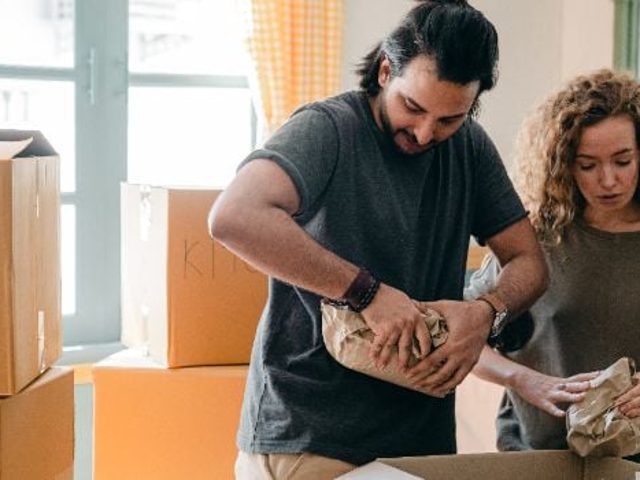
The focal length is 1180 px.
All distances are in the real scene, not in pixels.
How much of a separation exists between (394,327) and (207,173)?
2514 mm

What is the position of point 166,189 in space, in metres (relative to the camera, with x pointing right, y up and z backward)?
(-0.30, 0.10, -2.29)

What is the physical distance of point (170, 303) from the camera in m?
2.33

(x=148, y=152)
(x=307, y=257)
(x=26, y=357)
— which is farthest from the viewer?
(x=148, y=152)

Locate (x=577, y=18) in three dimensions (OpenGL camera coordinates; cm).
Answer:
(97, 83, -443)

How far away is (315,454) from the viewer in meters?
1.57

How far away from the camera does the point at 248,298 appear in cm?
236

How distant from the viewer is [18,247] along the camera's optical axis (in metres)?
1.69

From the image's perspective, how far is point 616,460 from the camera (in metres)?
1.54

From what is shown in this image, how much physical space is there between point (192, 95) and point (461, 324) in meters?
2.46

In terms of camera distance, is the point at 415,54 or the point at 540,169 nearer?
the point at 415,54

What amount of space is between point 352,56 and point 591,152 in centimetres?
224

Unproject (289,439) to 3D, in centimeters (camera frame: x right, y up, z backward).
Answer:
(-4, -27, -158)

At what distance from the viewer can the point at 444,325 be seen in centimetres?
154

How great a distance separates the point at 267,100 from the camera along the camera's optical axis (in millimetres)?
3689

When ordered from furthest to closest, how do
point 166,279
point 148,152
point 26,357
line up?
point 148,152, point 166,279, point 26,357

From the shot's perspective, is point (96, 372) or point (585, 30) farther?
point (585, 30)

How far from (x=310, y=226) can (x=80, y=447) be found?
2.07 metres

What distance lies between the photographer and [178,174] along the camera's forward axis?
152 inches

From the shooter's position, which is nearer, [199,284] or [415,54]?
[415,54]

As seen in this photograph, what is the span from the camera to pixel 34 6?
3.53m

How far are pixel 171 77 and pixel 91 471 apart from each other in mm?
1249

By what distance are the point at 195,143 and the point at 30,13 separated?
2.23ft
